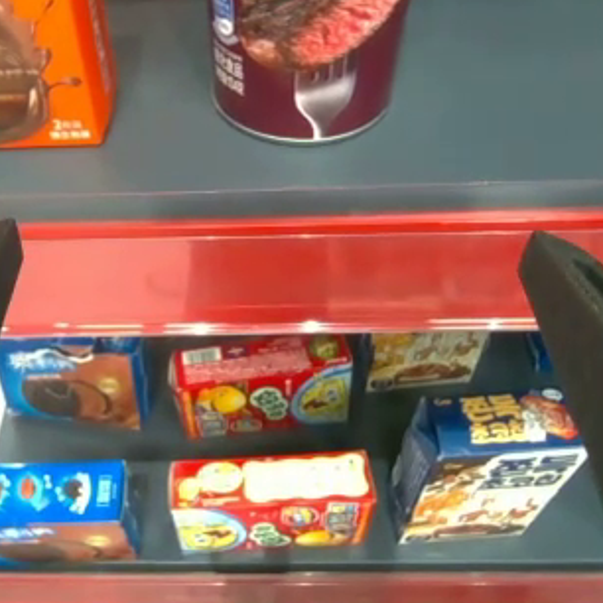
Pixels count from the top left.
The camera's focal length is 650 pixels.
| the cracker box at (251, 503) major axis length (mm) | 147 |
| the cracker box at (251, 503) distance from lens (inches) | 18 |
